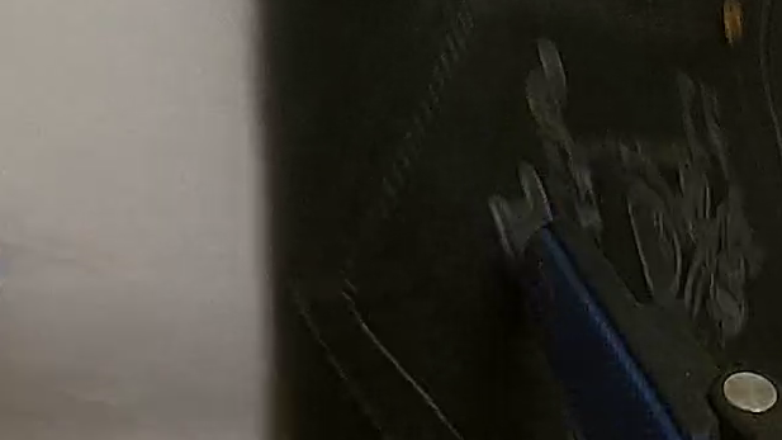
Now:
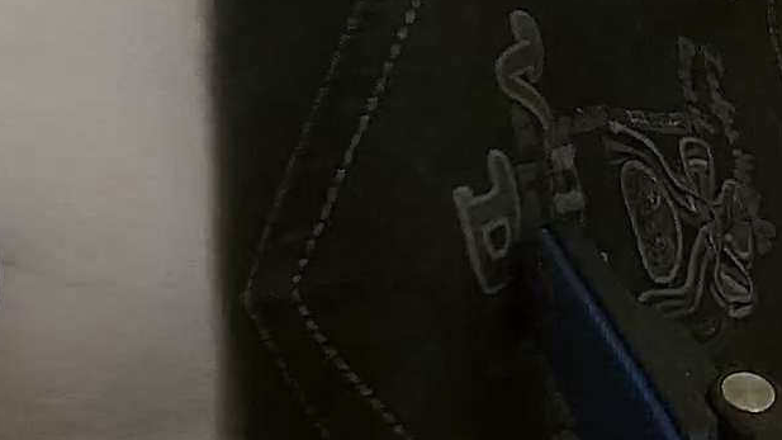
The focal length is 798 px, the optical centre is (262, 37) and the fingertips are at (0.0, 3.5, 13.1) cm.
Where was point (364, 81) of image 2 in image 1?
[408, 102]
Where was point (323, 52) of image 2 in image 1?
[372, 75]
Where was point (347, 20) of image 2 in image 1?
[393, 46]
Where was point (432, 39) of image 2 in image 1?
[467, 65]
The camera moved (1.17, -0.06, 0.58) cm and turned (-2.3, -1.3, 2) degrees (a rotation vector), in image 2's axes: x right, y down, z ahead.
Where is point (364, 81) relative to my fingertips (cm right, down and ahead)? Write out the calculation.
Same point in image 1: (408, 102)
Lens distortion: small
Without the rotation = (408, 102) rotated by (2.3, 1.3, -2) degrees = (428, 65)
Disparity in x = 428 − 364 = 64 px
Pixels from centre = 428 − 262 = 166 px
Depth = (focal length × move right − pixels from centre × move ahead) / disparity = (798 × 1.17 − 166 × 0.58) / 64 = (933.66 − 96.28) / 64 = 837.38 / 64 = 13.1 cm
Right of the camera = (x − centre x) × depth / focal length = (364 − 262) × 13.1 / 798 = 1.7 cm
Down from the camera = (y − centre y) × depth / focal length = (81 − 37) × 13.1 / 798 = 0.7 cm
From the fingertips = (right, down, depth) − fingertips = (1.7, 0.7, 13.1) − (0.0, 3.5, 13.1) = (1.7, -2.8, 0.0) cm
Between the fingers? no
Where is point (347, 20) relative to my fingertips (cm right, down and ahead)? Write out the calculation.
Same point in image 1: (393, 46)
Lens distortion: small
Without the rotation = (393, 46) rotated by (2.3, 1.3, -2) degrees = (411, 9)
Disparity in x = 411 − 347 = 64 px
Pixels from centre = 411 − 262 = 149 px
Depth = (focal length × move right − pixels from centre × move ahead) / disparity = (798 × 1.17 − 149 × 0.58) / 64 = (933.66 − 86.42) / 64 = 847.24 / 64 = 13.2 cm
Right of the camera = (x − centre x) × depth / focal length = (347 − 262) × 13.2 / 798 = 1.4 cm
Down from the camera = (y − centre y) × depth / focal length = (20 − 37) × 13.2 / 798 = -0.3 cm
From the fingertips = (right, down, depth) − fingertips = (1.4, -0.3, 13.2) − (0.0, 3.5, 13.1) = (1.4, -3.8, 0.1) cm
Between the fingers? no
